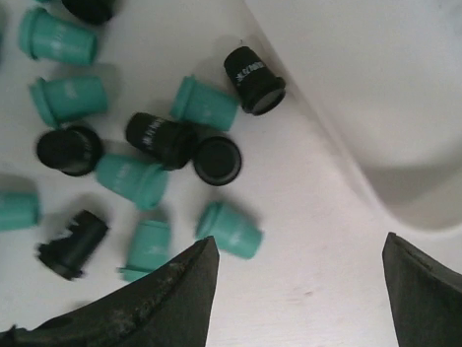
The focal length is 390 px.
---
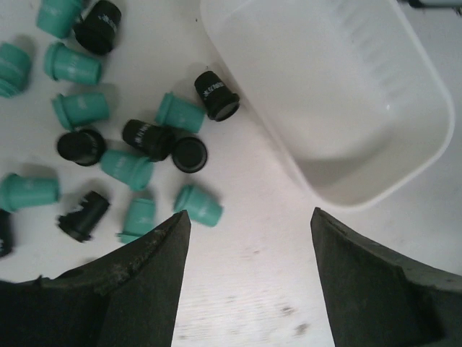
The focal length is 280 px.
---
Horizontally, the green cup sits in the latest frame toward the left.
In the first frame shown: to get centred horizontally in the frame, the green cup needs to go right.
